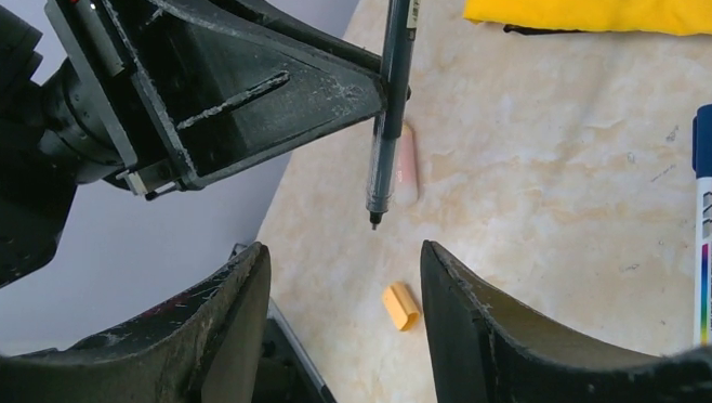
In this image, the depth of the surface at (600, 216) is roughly 29.1 centimetres.
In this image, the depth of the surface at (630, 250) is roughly 27.0 centimetres.
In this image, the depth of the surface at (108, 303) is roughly 71.5 centimetres.
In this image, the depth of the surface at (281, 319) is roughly 58.0 centimetres.
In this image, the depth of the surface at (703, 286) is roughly 22.9 centimetres.
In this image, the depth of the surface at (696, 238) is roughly 24.5 centimetres.
